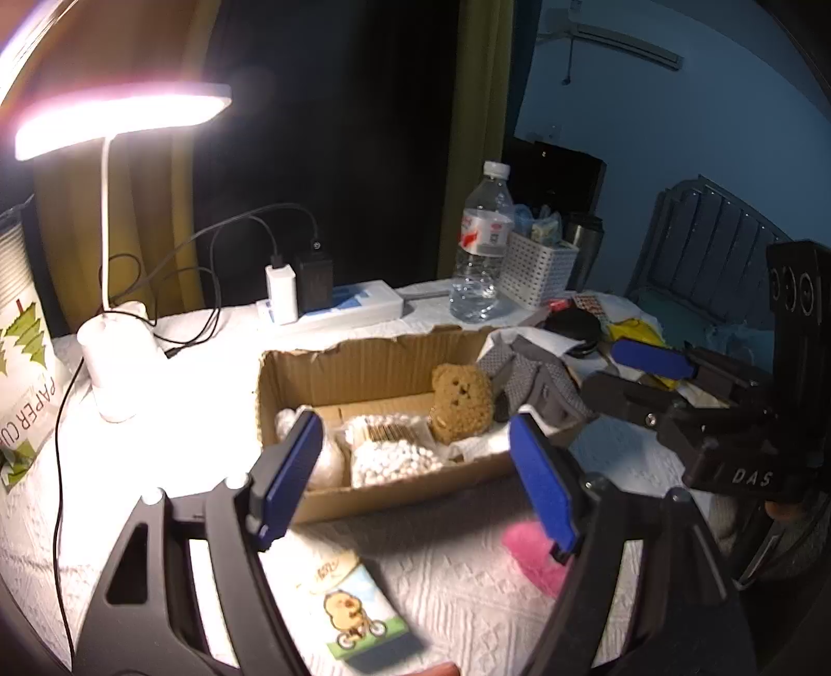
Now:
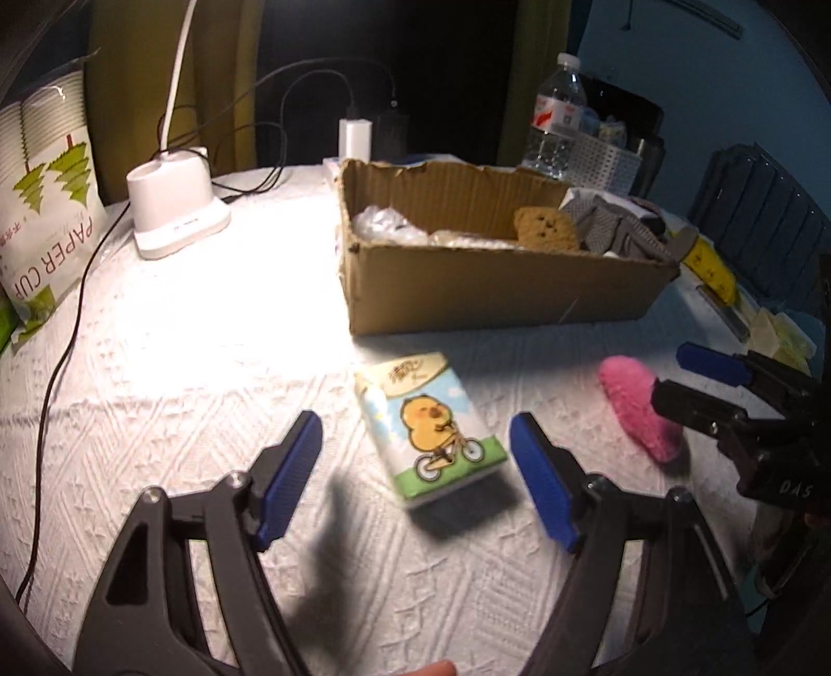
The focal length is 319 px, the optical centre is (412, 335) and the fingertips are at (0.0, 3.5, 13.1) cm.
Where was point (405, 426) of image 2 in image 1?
[327, 613]
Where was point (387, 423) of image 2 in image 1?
[314, 612]
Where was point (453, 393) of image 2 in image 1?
[362, 587]
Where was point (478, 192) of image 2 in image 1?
[394, 359]
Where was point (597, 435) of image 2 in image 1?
[500, 588]
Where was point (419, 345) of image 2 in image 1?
[342, 531]
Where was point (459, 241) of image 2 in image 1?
[369, 448]
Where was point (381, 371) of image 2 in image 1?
[307, 572]
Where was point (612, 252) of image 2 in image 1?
[529, 405]
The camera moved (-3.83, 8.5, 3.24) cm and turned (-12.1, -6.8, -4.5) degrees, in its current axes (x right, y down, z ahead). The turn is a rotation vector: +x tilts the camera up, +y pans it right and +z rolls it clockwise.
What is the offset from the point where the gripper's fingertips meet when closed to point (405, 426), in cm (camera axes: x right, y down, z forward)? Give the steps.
Match in image 1: (327, 613)
Lens distortion: too large to triangulate
Depth ≈ 12.2 cm
Right of the camera = (x - centre x) * depth / focal length = (405 - 412) * 12.2 / 319 = -0.3 cm
Down from the camera = (y - centre y) * depth / focal length = (426 - 335) * 12.2 / 319 = 3.5 cm
Offset = (right, down, depth) - fingertips = (-0.3, 3.5, 12.2) - (0.0, 3.5, 13.1) = (-0.3, 0.0, -0.9) cm
Would the fingertips close on that exact spot? yes
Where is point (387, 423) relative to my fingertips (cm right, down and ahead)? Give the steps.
Match in image 1: (314, 612)
Lens distortion: too large to triangulate
Depth ≈ 12.4 cm
Right of the camera = (x - centre x) * depth / focal length = (387 - 412) * 12.4 / 319 = -1.0 cm
Down from the camera = (y - centre y) * depth / focal length = (423 - 335) * 12.4 / 319 = 3.4 cm
Offset = (right, down, depth) - fingertips = (-1.0, 3.4, 12.4) - (0.0, 3.5, 13.1) = (-1.0, -0.1, -0.7) cm
Would the fingertips close on that exact spot? yes
